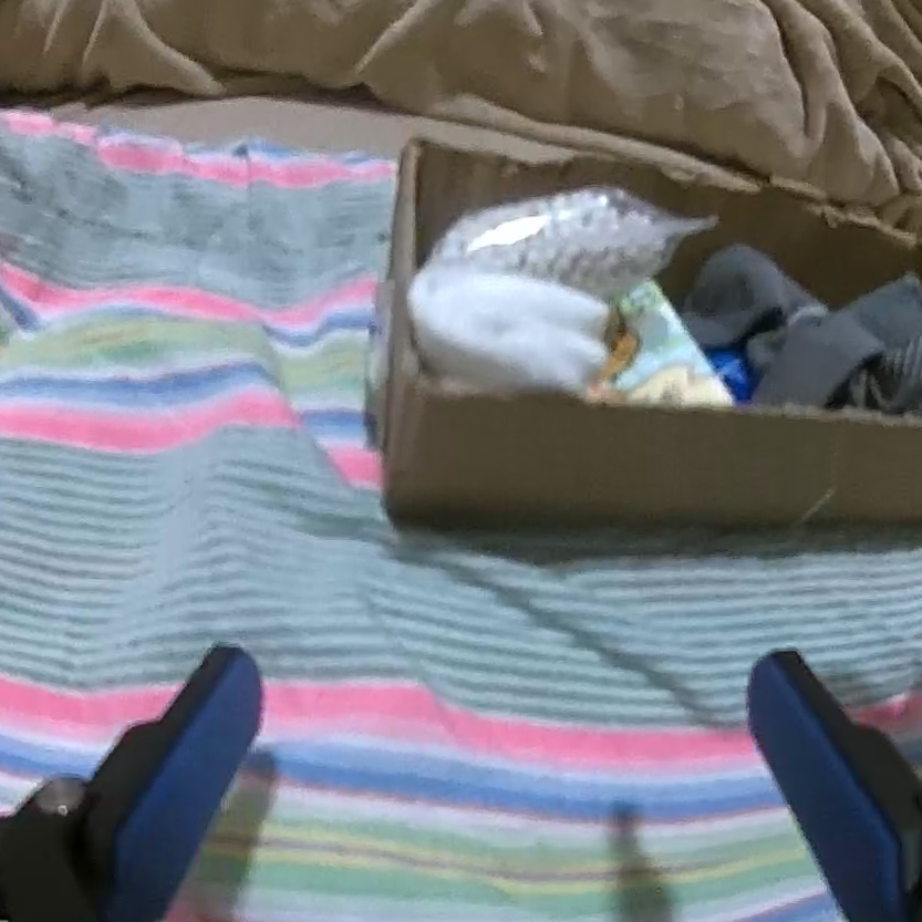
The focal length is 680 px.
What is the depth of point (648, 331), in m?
0.220
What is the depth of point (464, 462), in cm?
17.3
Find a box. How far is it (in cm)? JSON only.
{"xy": [531, 458], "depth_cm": 17.4}
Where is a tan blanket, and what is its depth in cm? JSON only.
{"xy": [826, 3], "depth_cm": 39.4}
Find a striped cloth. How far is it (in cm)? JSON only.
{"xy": [506, 883], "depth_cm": 13.9}
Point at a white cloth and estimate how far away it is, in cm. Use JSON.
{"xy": [488, 329], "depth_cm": 15.1}
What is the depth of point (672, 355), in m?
0.212
